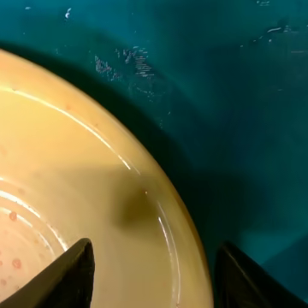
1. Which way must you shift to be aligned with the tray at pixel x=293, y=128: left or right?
Right.
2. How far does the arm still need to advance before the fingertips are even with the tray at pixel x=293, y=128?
17mm.
